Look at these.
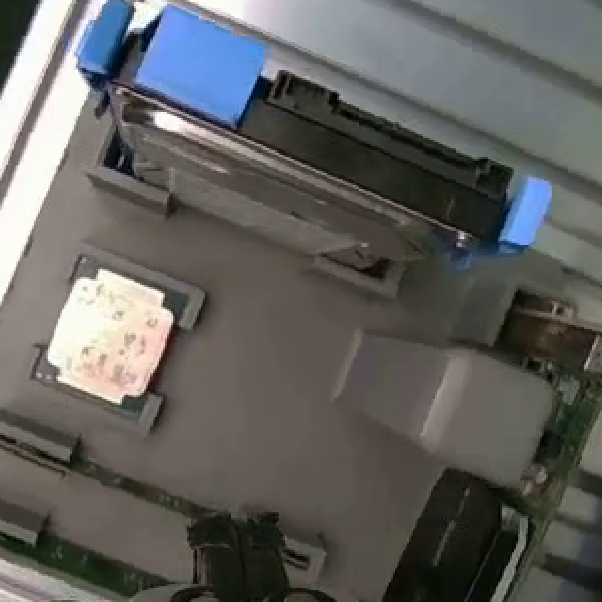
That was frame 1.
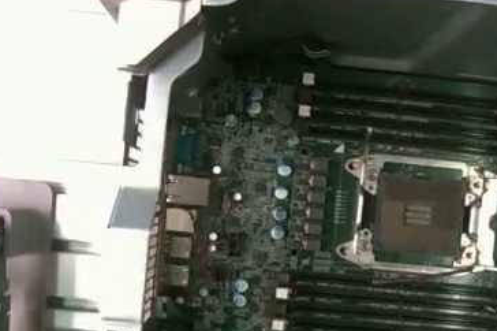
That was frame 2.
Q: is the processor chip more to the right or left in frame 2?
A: Right
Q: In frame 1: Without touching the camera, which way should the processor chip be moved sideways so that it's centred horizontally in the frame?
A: Right
